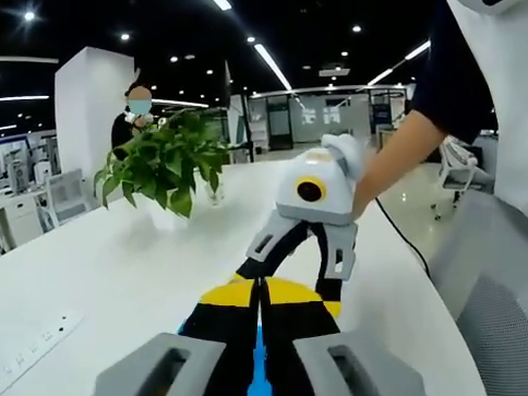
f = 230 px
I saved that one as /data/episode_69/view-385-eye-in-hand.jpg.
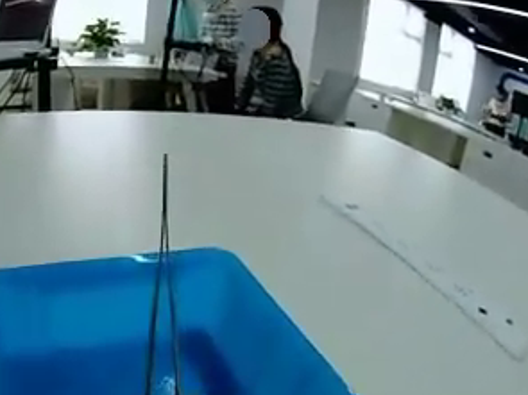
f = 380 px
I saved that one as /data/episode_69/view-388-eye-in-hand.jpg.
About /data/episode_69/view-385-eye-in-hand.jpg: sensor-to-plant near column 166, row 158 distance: 0.51 meters
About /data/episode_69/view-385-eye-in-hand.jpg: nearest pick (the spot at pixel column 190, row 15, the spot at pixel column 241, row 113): the spot at pixel column 241, row 113
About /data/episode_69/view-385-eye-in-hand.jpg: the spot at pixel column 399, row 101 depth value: 4.88 meters
